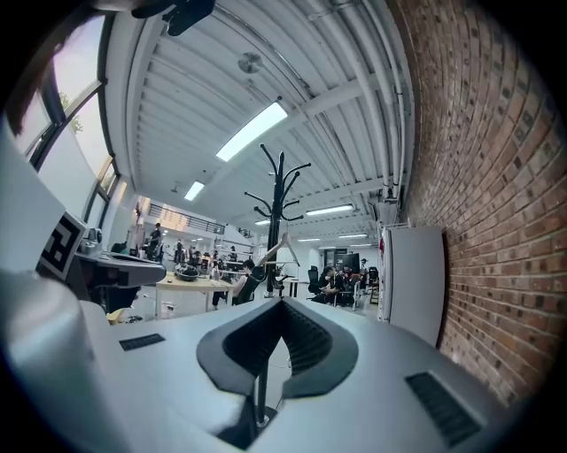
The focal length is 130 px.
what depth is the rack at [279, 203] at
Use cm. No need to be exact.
66 centimetres

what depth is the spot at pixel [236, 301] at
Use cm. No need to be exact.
192 centimetres

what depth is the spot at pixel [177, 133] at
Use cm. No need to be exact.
154 centimetres

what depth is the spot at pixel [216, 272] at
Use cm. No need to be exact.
190 centimetres

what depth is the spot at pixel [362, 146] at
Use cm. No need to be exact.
177 centimetres

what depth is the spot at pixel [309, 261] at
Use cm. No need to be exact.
444 centimetres

